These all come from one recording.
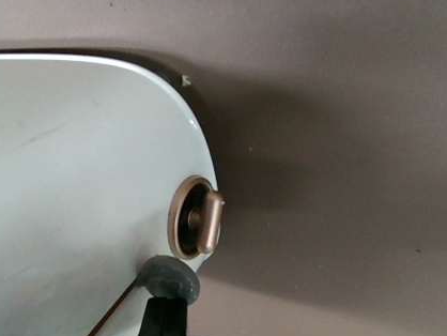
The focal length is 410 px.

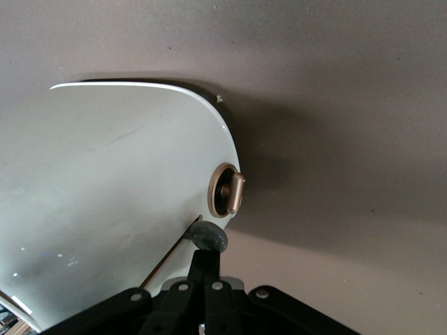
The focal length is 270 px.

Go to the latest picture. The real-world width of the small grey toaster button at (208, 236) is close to 0.016 m.
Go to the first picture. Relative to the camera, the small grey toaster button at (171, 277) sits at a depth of 0.154 m.
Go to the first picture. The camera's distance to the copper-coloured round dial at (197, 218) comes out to 0.194 m.
